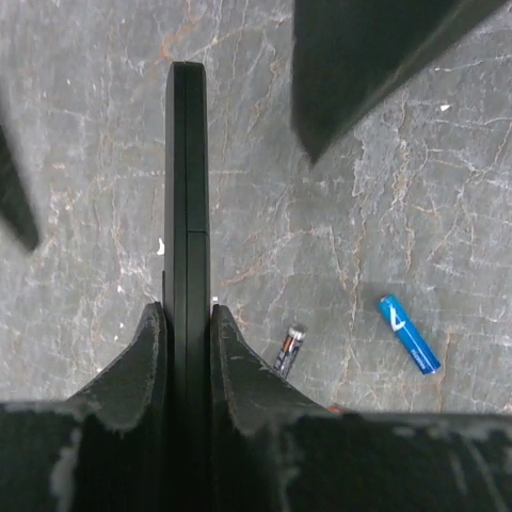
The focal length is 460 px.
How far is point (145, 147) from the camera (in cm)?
32.0
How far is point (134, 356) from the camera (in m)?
0.100
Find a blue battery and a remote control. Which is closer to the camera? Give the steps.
Blue battery: pixel (409, 333), depth: about 23.3 cm
Remote control: pixel (187, 192), depth: about 13.0 cm
Compare the depths: 13.0 < 23.3
Answer: remote control
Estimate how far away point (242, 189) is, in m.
0.286
